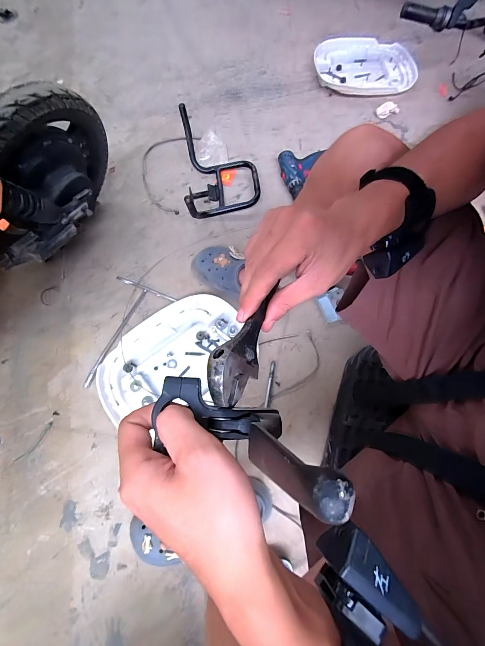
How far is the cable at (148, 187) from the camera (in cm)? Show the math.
Edge pixels: (173, 137), (167, 213)
True size parallel to the image plane ≈ 23.4 cm
Apparent size = √((173 - 167)² + (213 - 137)²) = 76 px
Focal length ≈ 290 px
Depth = focal length · true size / apparent size = 290 · 23.4 / 76 = 89.3 cm
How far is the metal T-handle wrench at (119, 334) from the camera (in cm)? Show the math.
Edge pixels: (83, 388), (175, 297)
True size parallel to the image plane ≈ 31.5 cm
Apparent size = √((175 - 83)² + (388 - 297)²) = 129 px
Depth = focal length · true size / apparent size = 290 · 31.5 / 129 = 70.8 cm
